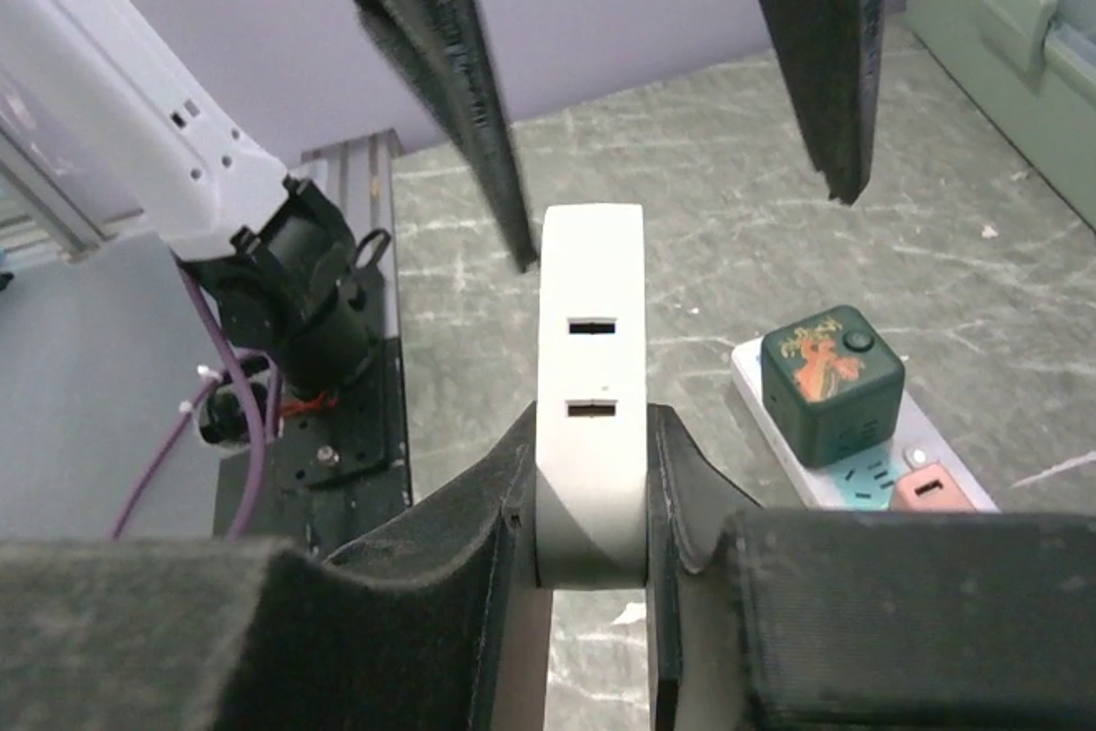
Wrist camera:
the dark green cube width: 0.073 m
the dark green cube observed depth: 0.355 m
